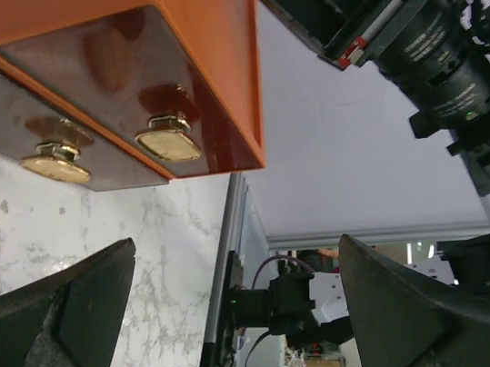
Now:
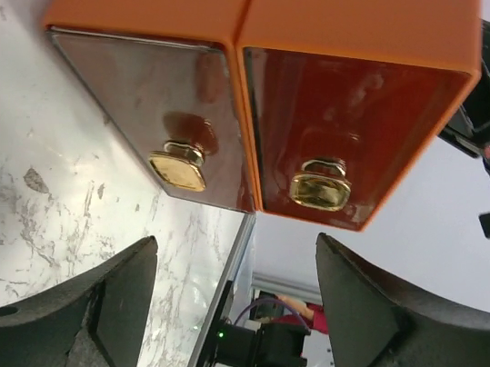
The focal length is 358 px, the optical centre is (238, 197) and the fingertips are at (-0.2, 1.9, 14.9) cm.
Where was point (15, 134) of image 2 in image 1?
out of view
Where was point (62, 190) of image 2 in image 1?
out of view
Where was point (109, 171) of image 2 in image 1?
[8, 187]
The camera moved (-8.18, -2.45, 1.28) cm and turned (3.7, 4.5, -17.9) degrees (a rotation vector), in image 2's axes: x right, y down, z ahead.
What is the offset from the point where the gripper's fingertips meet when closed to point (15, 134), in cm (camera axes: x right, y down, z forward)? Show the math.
In image 1: out of view, so can't triangulate
Depth ~ 13.1 cm
Right of the camera = (x - centre x) * depth / focal length = (15 - 238) * 13.1 / 358 = -8.2 cm
Down from the camera = (y - centre y) * depth / focal length = (134 - 197) * 13.1 / 358 = -2.3 cm
From the fingertips = (right, down, depth) - fingertips = (-8.2, -2.3, 13.1) - (-0.2, 1.9, 14.9) = (-8.0, -4.2, -1.8) cm
Between the fingers? no
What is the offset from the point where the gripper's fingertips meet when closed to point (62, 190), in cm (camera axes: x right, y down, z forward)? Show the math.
In image 1: out of view, so can't triangulate
Depth ~ 16.2 cm
Right of the camera = (x - centre x) * depth / focal length = (62 - 238) * 16.2 / 358 = -8.0 cm
Down from the camera = (y - centre y) * depth / focal length = (190 - 197) * 16.2 / 358 = -0.3 cm
From the fingertips = (right, down, depth) - fingertips = (-8.0, -0.3, 16.2) - (-0.2, 1.9, 14.9) = (-7.8, -2.2, 1.3) cm
Between the fingers? no
